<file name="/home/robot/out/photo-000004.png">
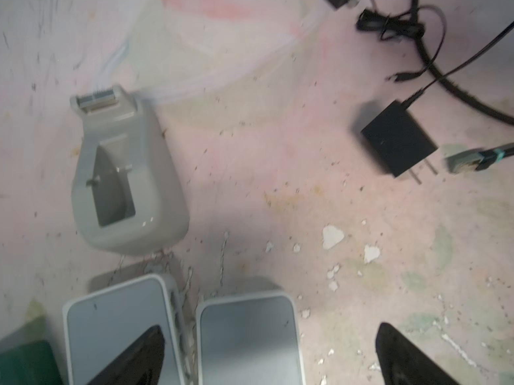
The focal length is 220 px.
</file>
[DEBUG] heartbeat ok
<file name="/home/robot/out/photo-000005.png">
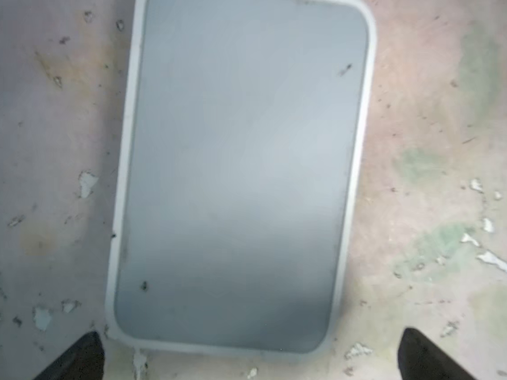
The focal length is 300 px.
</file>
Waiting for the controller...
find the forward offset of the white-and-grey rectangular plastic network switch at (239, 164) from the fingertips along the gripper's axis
0.020 meters
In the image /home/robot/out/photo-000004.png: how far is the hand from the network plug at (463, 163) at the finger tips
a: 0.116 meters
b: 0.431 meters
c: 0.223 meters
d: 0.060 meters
c
